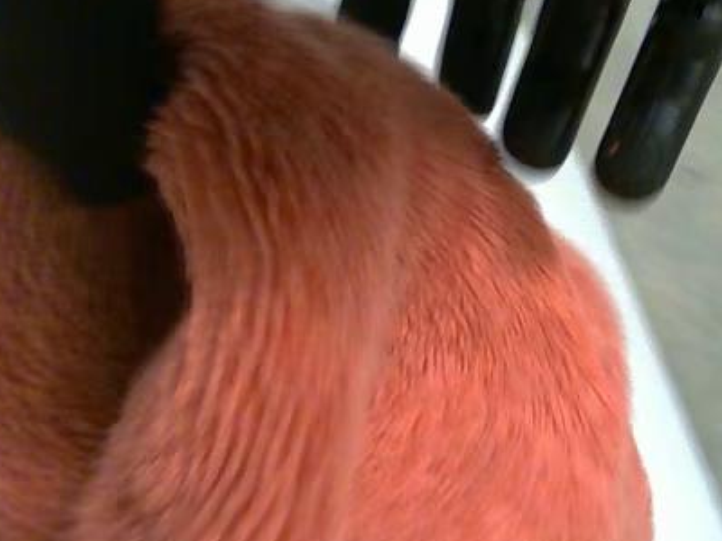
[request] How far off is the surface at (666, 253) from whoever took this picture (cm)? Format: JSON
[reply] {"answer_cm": 67.4}
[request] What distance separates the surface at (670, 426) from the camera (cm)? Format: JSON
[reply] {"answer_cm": 58.1}
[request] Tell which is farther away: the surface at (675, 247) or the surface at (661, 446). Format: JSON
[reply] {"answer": "surface at (675, 247)"}
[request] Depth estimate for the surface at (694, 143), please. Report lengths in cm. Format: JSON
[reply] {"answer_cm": 68.2}
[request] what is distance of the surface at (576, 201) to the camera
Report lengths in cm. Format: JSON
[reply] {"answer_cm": 66.8}
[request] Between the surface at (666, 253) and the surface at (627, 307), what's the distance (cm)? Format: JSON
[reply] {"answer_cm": 7.7}
